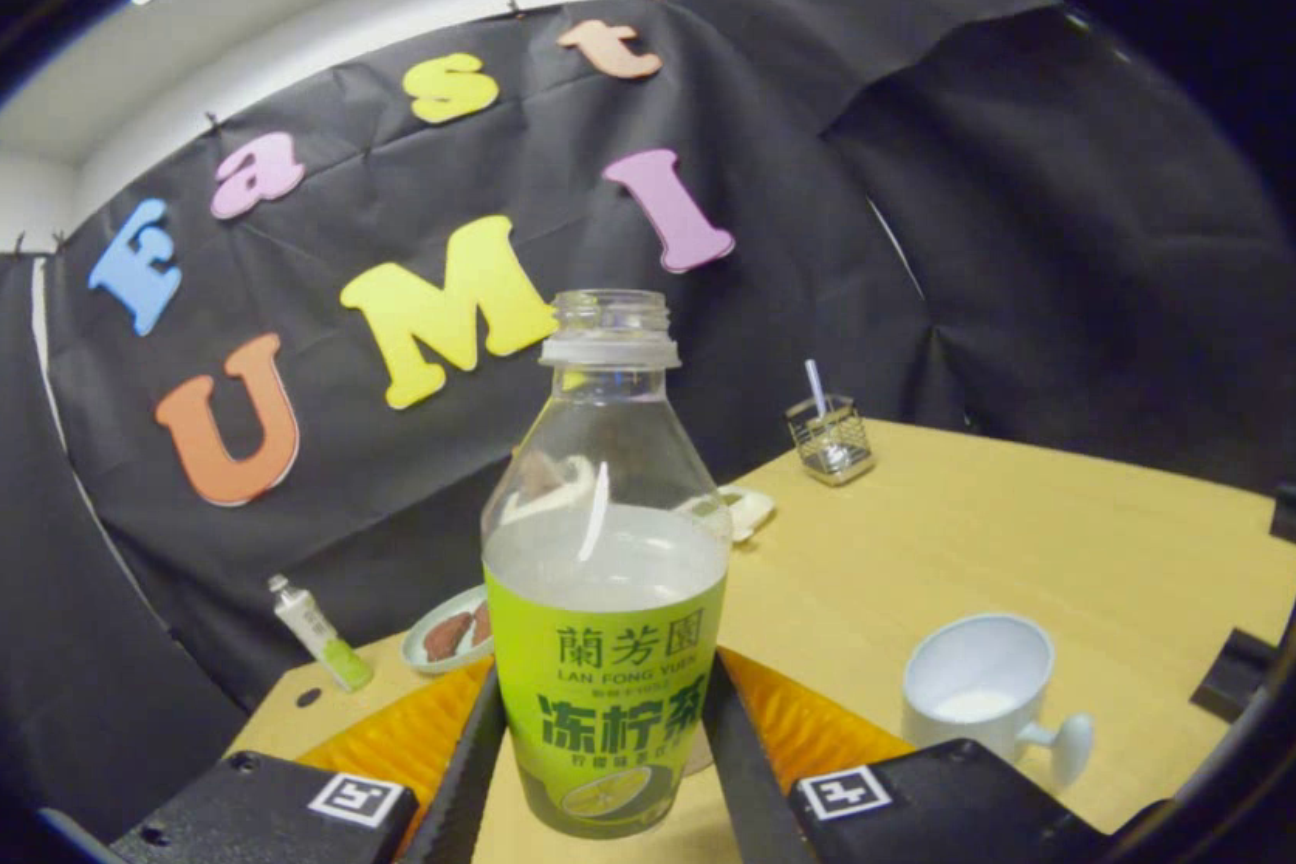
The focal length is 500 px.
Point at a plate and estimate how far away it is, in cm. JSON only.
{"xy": [465, 601], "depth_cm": 71.9}
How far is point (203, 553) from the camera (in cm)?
68.7
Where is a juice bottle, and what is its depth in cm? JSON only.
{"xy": [603, 513], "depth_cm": 10.3}
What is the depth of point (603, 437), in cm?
10.8
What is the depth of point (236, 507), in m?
0.721
